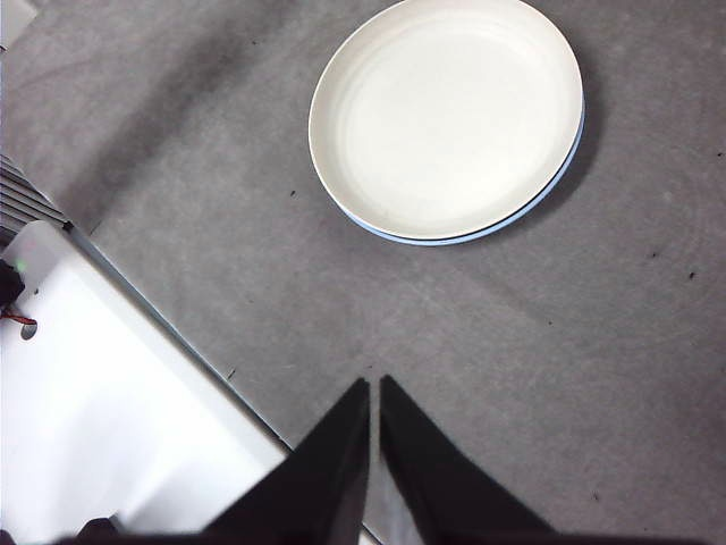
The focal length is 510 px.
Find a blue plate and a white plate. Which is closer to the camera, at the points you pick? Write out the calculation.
Blue plate: at (477, 234), depth ≈ 35.1 cm
White plate: at (444, 115), depth ≈ 40.6 cm
Comparison: 35.1 < 40.6
Closer to the camera: blue plate
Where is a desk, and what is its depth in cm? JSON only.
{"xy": [533, 365], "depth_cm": 33.3}
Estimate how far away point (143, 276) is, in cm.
45.7
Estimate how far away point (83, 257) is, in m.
0.49
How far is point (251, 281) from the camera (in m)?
0.42
